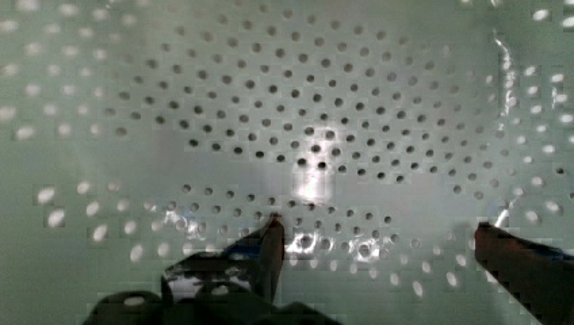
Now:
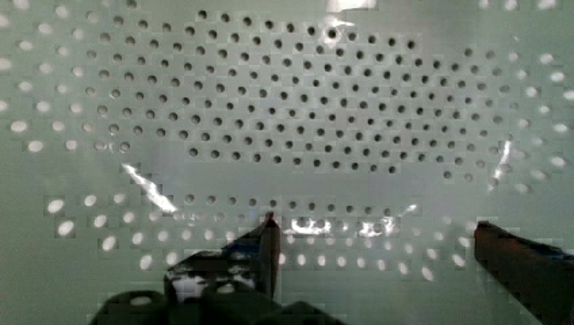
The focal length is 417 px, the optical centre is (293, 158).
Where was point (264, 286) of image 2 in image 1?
on the gripper
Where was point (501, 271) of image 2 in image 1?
on the gripper
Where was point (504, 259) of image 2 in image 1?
on the gripper
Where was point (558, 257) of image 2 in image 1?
on the gripper
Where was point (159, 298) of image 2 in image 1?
on the gripper
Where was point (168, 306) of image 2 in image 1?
on the gripper
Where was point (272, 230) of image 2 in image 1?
on the gripper
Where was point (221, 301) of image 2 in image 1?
on the gripper
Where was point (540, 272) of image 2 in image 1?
on the gripper
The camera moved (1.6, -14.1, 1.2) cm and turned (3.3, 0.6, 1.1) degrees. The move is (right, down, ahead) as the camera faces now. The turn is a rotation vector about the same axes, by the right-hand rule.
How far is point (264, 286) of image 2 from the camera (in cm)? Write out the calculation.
In image 1: it moves with the camera, so can't triangulate
Depth ≈ 11.4 cm
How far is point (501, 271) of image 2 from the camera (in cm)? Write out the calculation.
In image 1: it moves with the camera, so can't triangulate
Depth ≈ 15.4 cm
